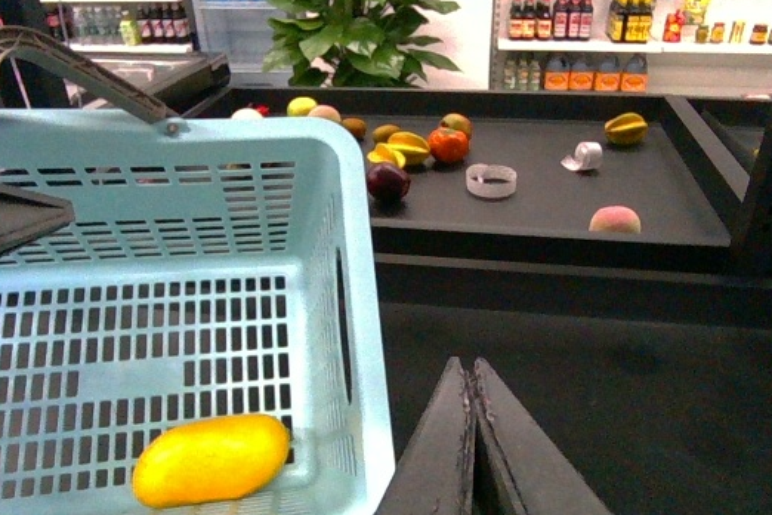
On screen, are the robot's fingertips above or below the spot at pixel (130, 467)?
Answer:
above
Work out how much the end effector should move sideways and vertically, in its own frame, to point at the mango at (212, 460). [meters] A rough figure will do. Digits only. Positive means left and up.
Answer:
+0.16, -0.30
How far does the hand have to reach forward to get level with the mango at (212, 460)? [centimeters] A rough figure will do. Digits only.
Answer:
23
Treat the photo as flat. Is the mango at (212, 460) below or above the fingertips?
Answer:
below
